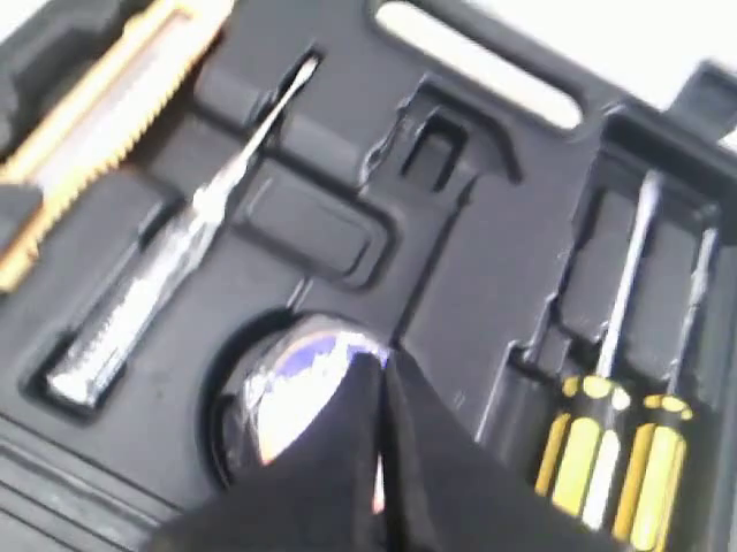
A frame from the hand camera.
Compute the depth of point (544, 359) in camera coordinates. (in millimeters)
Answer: 191mm.
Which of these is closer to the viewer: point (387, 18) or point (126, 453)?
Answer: Point (126, 453).
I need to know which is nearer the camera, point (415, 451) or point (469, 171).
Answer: Point (415, 451).
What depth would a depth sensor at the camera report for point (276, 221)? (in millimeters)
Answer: 191mm.
